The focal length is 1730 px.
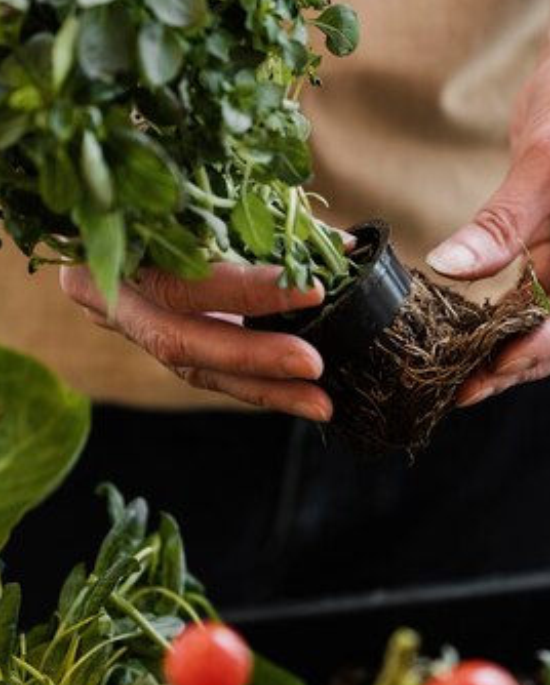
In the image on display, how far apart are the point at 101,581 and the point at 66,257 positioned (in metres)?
0.16

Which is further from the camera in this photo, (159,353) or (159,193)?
(159,353)

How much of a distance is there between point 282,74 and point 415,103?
1.27 ft

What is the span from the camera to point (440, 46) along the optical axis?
1139 mm

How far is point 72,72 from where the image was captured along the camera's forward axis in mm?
654

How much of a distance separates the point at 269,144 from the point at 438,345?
0.57ft

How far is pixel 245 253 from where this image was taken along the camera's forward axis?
32.5 inches

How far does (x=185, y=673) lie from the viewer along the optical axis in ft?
1.76

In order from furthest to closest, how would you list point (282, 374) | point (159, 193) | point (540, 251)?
point (540, 251) → point (282, 374) → point (159, 193)

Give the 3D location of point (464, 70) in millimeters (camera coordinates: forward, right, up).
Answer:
(1151, 126, 179)

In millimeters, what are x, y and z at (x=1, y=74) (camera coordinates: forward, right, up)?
(670, -104, 102)

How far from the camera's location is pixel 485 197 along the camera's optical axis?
1.17 metres

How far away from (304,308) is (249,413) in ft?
1.16

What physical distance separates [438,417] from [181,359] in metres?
0.14

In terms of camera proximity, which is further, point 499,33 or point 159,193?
point 499,33

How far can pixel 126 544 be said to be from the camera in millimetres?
862

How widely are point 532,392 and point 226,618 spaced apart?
1.01 ft

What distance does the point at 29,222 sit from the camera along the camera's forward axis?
0.73 meters

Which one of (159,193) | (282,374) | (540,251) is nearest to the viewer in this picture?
(159,193)

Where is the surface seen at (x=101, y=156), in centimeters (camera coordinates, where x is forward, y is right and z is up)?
(66, -6, 7)

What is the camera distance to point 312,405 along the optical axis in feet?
2.70

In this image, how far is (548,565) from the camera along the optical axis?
1.28 metres

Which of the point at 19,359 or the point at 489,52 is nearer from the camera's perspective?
the point at 19,359
